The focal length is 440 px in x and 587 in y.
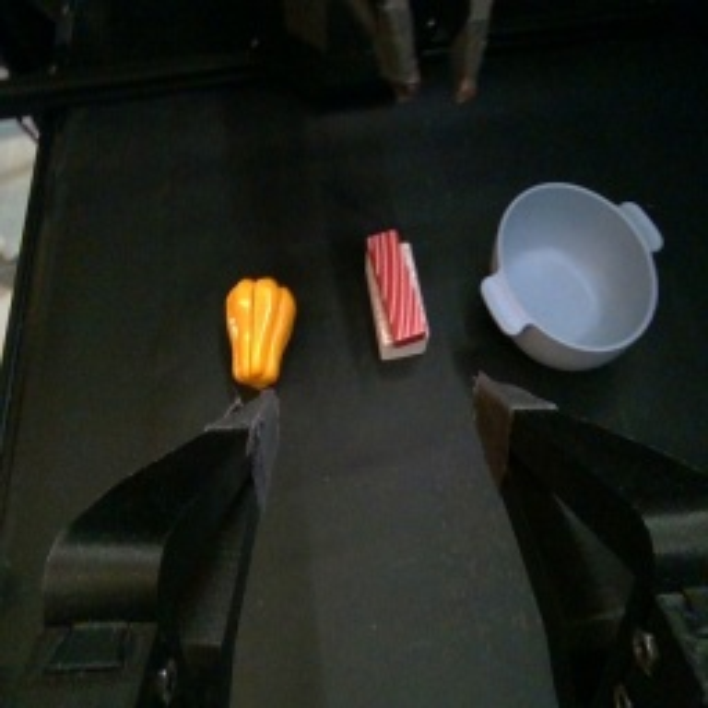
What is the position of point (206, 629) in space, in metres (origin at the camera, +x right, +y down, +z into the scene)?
(-0.035, 0.049, 0.101)

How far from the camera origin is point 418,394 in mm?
330

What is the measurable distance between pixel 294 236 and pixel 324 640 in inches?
9.55

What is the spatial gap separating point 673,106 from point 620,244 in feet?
0.751

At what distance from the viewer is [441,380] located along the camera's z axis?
33.5cm

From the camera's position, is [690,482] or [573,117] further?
[573,117]

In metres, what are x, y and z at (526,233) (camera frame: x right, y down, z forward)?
(0.142, -0.074, 0.359)

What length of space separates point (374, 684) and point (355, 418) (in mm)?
129

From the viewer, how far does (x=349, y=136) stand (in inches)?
16.94

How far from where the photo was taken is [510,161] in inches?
16.69

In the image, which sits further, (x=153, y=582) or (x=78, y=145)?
(x=78, y=145)

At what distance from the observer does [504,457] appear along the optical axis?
127mm

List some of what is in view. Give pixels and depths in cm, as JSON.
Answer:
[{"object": "orange-yellow pepper-shaped toy", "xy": [255, 327], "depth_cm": 30.2}]

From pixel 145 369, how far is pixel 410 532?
0.214 meters

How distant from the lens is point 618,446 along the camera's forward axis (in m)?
0.095

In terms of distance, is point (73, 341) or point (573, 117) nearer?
point (73, 341)

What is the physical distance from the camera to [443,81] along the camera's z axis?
1.524 ft

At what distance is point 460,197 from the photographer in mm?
405
